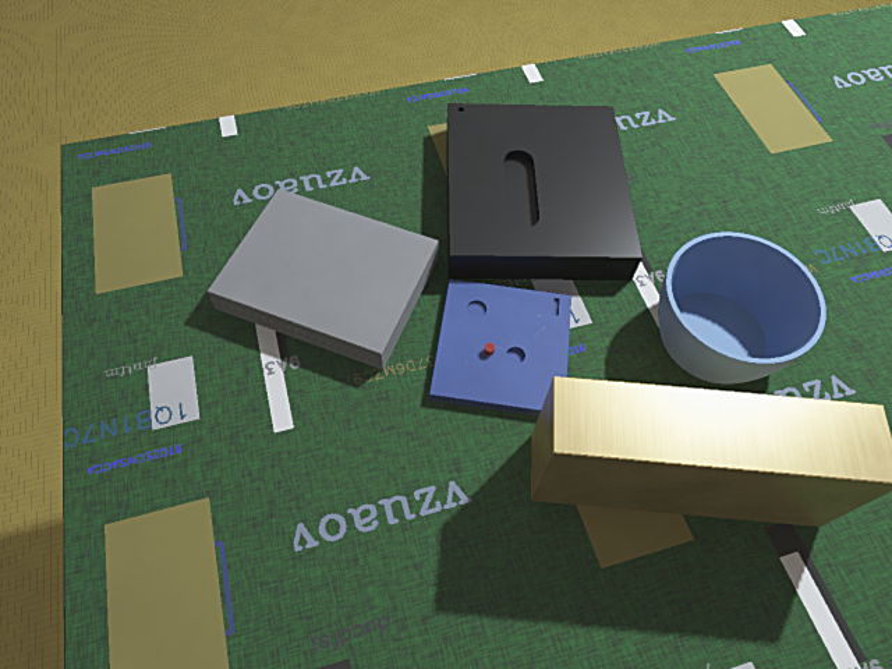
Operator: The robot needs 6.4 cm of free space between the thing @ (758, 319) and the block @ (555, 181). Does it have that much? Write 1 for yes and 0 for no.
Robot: 0
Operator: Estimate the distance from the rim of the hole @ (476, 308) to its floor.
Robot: around 0.4 cm
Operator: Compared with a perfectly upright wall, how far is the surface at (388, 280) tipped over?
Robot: around 90 deg
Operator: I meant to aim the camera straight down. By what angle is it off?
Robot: around 31 deg
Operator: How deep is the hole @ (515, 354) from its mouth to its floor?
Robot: around 0.6 cm
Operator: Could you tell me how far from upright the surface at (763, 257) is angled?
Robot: around 6 deg
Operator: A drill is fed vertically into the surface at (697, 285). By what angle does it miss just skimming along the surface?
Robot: around 21 deg
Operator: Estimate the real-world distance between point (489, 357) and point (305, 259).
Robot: around 20.3 cm
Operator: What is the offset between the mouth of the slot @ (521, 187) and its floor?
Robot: around 1.1 cm
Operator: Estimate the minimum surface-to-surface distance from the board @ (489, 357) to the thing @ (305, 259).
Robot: around 2.3 cm
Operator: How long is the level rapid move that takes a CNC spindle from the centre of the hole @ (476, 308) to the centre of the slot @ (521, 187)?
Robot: around 14.2 cm
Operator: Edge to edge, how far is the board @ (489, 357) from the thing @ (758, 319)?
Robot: around 8.2 cm
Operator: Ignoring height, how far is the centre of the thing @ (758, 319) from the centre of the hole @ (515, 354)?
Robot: around 20.2 cm
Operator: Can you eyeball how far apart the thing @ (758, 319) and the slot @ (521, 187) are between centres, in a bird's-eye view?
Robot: around 24.2 cm
